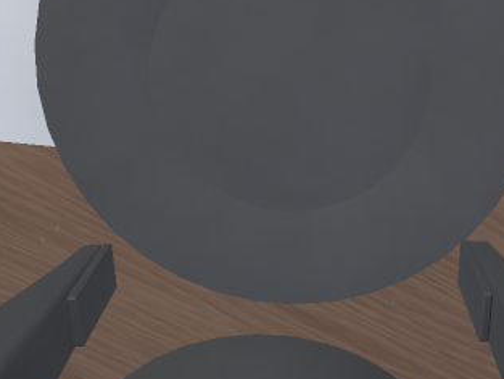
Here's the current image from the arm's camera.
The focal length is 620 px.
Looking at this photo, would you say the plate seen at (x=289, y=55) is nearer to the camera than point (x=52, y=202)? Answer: Yes.
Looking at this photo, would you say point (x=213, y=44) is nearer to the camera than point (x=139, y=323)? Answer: Yes.
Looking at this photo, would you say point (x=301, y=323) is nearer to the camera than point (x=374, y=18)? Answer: No.
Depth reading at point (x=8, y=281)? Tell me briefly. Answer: I'd estimate 15.5 inches.
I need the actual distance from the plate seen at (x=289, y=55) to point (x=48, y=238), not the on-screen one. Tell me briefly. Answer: I'd say 7.0 inches.
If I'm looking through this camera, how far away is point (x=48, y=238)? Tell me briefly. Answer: Maybe 14.8 inches.
